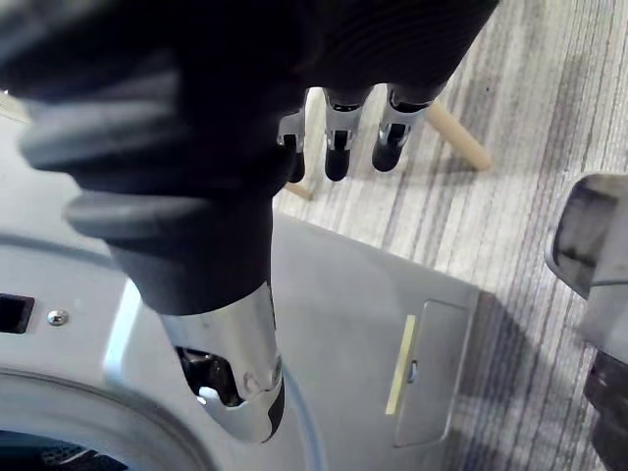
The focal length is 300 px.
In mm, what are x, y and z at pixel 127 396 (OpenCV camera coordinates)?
(-102, 86, 168)

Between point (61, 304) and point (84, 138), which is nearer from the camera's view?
point (84, 138)

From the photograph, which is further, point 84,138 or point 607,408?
point 607,408

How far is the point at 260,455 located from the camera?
210 mm

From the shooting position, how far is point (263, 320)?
6.7cm

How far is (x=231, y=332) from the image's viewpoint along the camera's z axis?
0.062 m

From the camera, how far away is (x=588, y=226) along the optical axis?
7.08 inches

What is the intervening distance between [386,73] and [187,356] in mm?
79

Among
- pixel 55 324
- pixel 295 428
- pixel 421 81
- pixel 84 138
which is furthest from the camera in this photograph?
pixel 295 428

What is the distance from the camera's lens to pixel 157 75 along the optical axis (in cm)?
3.9

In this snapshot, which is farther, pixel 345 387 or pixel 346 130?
pixel 345 387

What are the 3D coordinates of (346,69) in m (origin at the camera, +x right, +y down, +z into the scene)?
(0.009, -0.039, 0.065)

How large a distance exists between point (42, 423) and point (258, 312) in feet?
0.544

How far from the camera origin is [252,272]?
0.061 m

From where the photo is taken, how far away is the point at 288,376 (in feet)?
0.709

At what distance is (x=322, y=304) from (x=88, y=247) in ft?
0.527

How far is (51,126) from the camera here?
0.145ft

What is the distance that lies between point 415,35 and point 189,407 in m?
0.212

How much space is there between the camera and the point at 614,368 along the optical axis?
0.091m

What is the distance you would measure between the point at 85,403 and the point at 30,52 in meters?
0.183

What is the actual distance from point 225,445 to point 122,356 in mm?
92

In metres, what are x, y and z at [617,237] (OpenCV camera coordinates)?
(0.163, -0.004, 0.151)

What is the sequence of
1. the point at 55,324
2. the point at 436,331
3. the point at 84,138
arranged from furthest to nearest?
the point at 436,331, the point at 55,324, the point at 84,138
